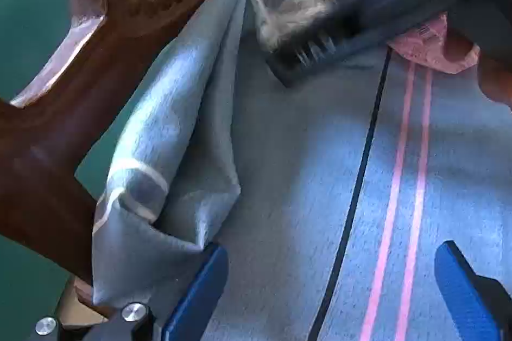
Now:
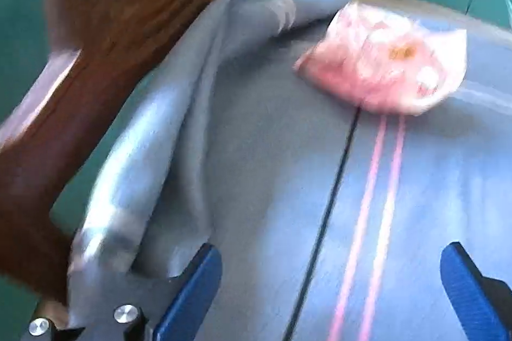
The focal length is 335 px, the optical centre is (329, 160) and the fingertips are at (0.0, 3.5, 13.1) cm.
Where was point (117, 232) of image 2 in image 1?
[141, 186]
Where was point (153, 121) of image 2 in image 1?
[177, 78]
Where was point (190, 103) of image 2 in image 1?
[214, 63]
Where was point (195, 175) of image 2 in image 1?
[222, 133]
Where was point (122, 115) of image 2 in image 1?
[146, 77]
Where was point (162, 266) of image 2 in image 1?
[189, 224]
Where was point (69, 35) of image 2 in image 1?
out of view
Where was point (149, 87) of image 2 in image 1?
[172, 47]
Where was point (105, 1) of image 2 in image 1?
out of view
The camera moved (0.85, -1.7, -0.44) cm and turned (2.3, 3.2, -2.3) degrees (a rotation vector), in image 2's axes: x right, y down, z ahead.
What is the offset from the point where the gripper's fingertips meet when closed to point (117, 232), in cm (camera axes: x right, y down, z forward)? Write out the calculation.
In image 1: (141, 186)
Lens distortion: too large to triangulate
Depth ≈ 12.3 cm
Right of the camera ≈ -9.3 cm
Down from the camera ≈ 3.2 cm
Offset = (right, down, depth) - fingertips = (-9.3, 3.2, 12.3) - (0.0, 3.5, 13.1) = (-9.3, -0.3, -0.8) cm
Would closing now pinch that exact spot? no
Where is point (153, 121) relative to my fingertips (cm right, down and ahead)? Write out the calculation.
In image 1: (177, 78)
Lens distortion: too large to triangulate
Depth ≈ 15.0 cm
Right of the camera ≈ -8.8 cm
Down from the camera ≈ -1.9 cm
Offset = (right, down, depth) - fingertips = (-8.8, -1.9, 15.0) - (0.0, 3.5, 13.1) = (-8.8, -5.4, 1.9) cm
Would closing now pinch that exact spot? no
